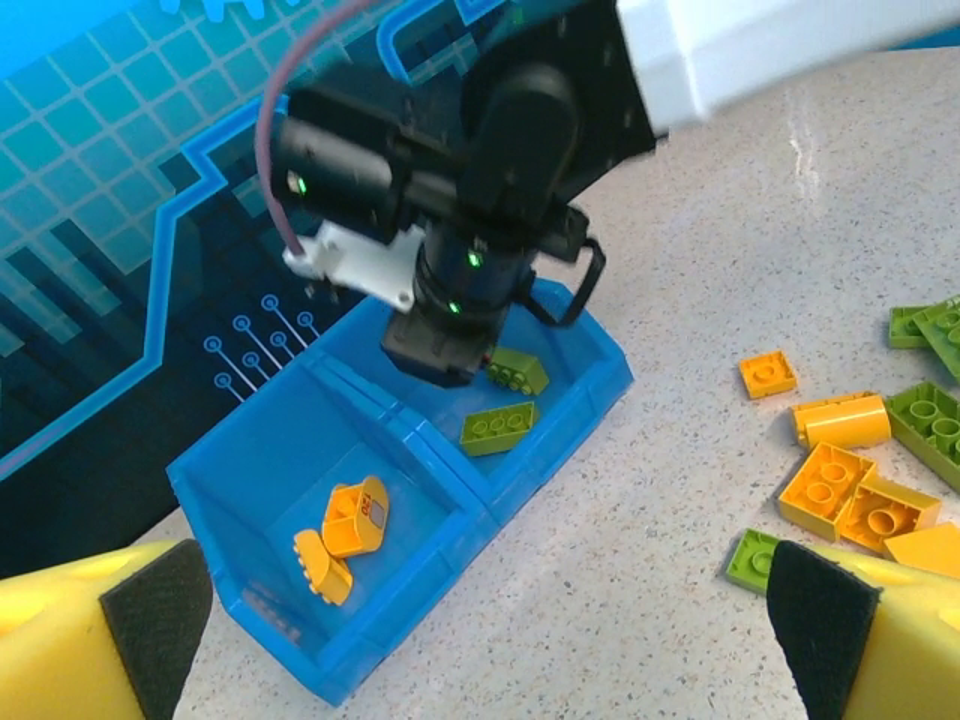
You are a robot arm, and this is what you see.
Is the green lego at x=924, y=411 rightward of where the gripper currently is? Yes.
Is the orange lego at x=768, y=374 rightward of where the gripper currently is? Yes.
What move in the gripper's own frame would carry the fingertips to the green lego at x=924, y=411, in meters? Measured from the fingertips in the gripper's frame, the green lego at x=924, y=411 lies 0.258 m to the right, 0.110 m down and 0.228 m forward.
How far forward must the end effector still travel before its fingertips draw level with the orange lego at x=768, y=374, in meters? The orange lego at x=768, y=374 is 0.307 m ahead.
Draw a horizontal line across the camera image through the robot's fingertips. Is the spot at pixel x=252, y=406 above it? Yes.
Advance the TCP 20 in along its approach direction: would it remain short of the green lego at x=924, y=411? No.
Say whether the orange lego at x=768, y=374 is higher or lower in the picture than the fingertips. In the picture, the orange lego at x=768, y=374 appears higher than the fingertips.
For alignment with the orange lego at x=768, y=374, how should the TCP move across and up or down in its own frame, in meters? Go 0.202 m to the right and 0.128 m down.
